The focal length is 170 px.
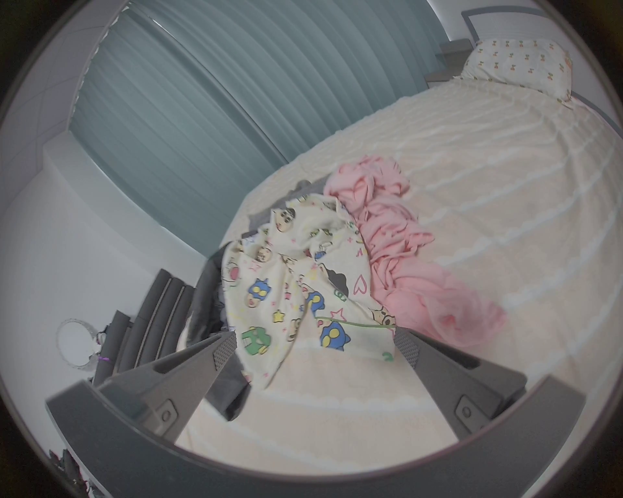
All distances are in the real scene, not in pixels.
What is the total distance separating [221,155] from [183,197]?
668 millimetres

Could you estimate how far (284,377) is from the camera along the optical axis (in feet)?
0.68

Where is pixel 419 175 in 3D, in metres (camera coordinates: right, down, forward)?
(0.221, -0.151, 0.289)

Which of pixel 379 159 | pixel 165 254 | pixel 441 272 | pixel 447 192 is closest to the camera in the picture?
pixel 441 272

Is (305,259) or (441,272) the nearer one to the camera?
(441,272)

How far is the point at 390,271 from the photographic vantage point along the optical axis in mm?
192

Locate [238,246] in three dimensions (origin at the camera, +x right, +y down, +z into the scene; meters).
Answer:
(-0.149, -0.006, 0.328)

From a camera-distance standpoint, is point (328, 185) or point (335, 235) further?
point (328, 185)

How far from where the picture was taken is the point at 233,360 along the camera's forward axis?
22.8 centimetres

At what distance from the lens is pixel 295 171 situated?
790 millimetres

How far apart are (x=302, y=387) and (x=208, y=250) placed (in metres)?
2.25

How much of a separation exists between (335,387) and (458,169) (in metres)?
0.41

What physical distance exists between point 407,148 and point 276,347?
53.9cm

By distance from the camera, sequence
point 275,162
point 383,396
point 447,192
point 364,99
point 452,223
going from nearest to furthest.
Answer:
point 383,396, point 452,223, point 447,192, point 364,99, point 275,162

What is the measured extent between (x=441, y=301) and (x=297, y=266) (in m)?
0.22

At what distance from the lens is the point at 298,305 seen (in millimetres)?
266

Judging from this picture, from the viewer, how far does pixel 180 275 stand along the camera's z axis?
1.69 metres

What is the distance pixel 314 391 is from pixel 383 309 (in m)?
0.14

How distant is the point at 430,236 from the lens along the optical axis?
0.20 m

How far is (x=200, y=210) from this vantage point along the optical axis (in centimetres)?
155.6

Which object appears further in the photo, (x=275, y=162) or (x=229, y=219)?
(x=229, y=219)

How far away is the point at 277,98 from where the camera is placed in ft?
2.93

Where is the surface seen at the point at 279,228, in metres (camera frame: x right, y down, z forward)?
(-0.055, -0.035, 0.284)
